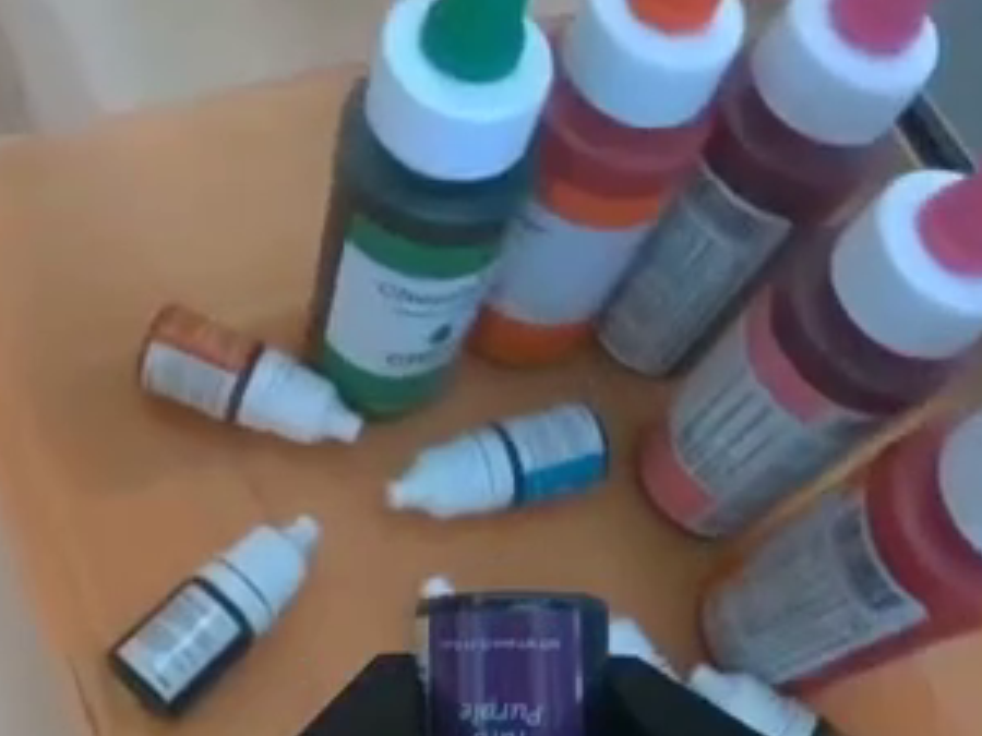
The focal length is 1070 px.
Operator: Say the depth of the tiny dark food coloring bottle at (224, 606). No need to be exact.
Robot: Somewhere near 20 centimetres.
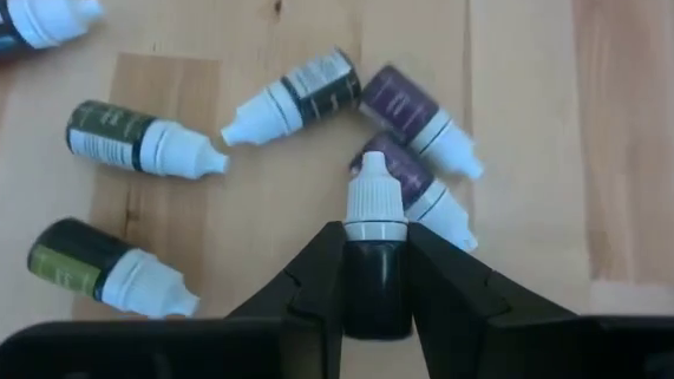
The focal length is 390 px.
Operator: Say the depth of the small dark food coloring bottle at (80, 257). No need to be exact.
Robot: Somewhere near 11 centimetres.
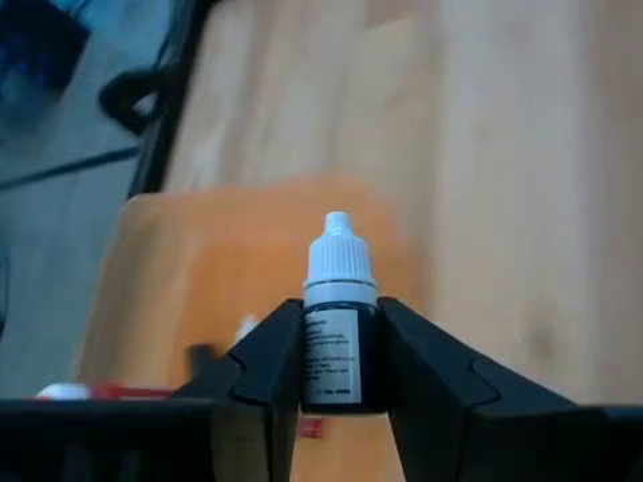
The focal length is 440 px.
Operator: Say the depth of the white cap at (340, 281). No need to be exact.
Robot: Somewhere near 10 centimetres.
